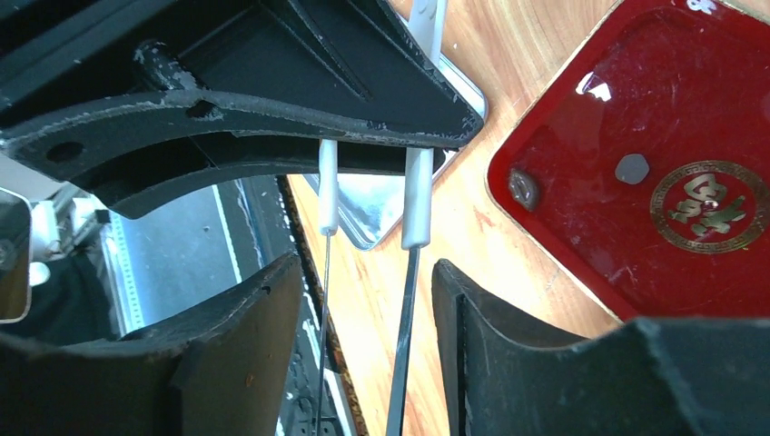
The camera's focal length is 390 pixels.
Is the red tray seen at (658, 91) farther right than the robot hand? Yes or no?
Yes
Left or right: which way does the red tray seen at (658, 91) travel to reach the silver tray seen at (370, 193) in this shot?
left
Compared to the silver tray seen at (370, 193), which way vertically is the red tray seen at (658, 91) in the image, down or up?
up
does moving the silver tray seen at (370, 193) to the red tray seen at (658, 91) mean bringing it closer to the camera or farther from the camera?
closer
